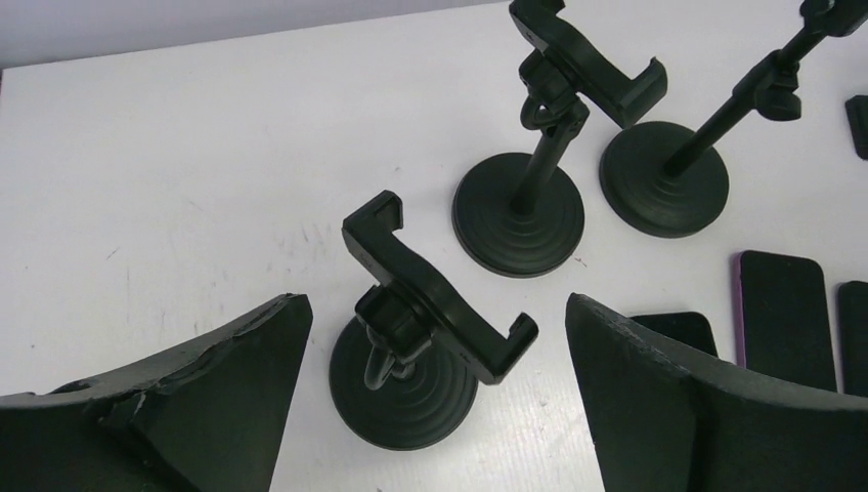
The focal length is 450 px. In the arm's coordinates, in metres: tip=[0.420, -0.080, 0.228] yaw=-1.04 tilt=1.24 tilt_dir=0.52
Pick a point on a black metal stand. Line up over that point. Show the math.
Black metal stand: pixel (664, 178)
Where the gripper would land: (435, 305)
Error right in the picture ≈ 0.206 m
Error up in the picture ≈ 0.161 m
Picture right, in the arm's axes = (cos(yaw), sin(yaw)) = (cos(-1.04), sin(-1.04)) = (0.506, -0.862)
Picture up, in the arm's axes = (-sin(yaw), cos(yaw)) = (0.862, 0.506)
Move = error right × picture right + error up × picture up = 0.206 × (0.506, -0.862) + 0.161 × (0.862, 0.506) = (0.243, -0.096) m
Target = tip + move = (0.420, -0.080) + (0.243, -0.096) = (0.663, -0.176) m
Length of the move = √(0.243² + (-0.096)²) = 0.261 m
Already lined up (within 0.02 m)? 0.261 ≥ 0.02, so no
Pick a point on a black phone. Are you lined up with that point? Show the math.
Black phone: pixel (685, 327)
Where the gripper would land: (435, 305)
Error right in the picture ≈ 0.206 m
Error up in the picture ≈ 0.032 m, after correcting for the viewing angle (in raw pixels, the point is below the landing spot)
Picture right, in the arm's axes = (cos(yaw), sin(yaw)) = (cos(-1.04), sin(-1.04)) = (0.506, -0.862)
Picture up, in the arm's axes = (-sin(yaw), cos(yaw)) = (0.862, 0.506)
Move = error right × picture right + error up × picture up = 0.206 × (0.506, -0.862) + 0.032 × (0.862, 0.506) = (0.132, -0.161) m
Target = tip + move = (0.420, -0.080) + (0.132, -0.161) = (0.552, -0.241) m
Length of the move = √(0.132² + (-0.161)²) = 0.208 m
Lined up (within 0.02 m)? 0.208 ≥ 0.02, so no
